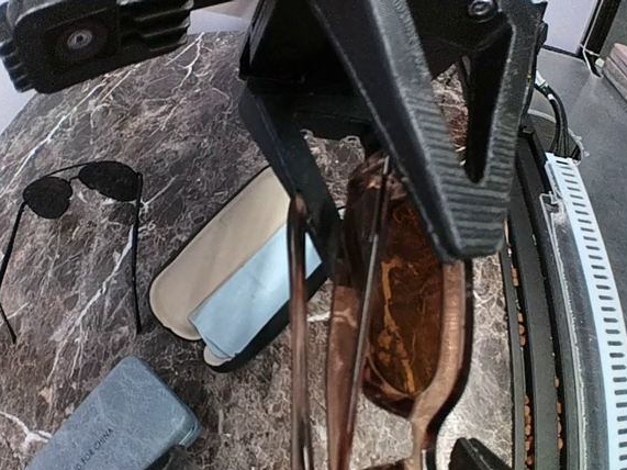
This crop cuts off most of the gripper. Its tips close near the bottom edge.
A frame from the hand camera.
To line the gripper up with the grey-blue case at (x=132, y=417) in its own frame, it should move 119 mm to the left and 84 mm down.
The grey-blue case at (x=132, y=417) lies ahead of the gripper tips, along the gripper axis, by 85 mm.
